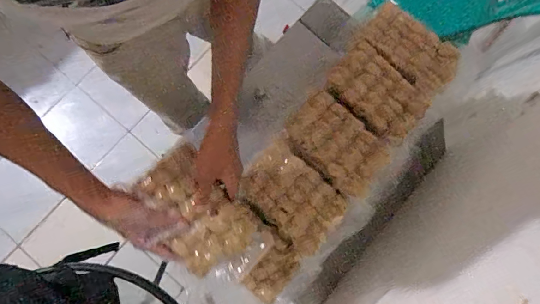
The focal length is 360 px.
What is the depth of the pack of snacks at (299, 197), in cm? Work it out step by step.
Endpoints: (254, 159), (328, 233)
True size: about 19.5 cm
Size in the image = sqrt((328 - 254)^2 + (233 - 159)^2) = 105 px
Distance = focal length * true size / size in the image = 360 * 19.5 / 105 = 66.9 cm
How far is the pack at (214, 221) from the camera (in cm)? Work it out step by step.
Endpoints: (154, 165), (249, 268)
True size: about 22.1 cm
Size in the image = sqrt((249 - 154)^2 + (268 - 165)^2) = 140 px
Distance = focal length * true size / size in the image = 360 * 22.1 / 140 = 56.8 cm
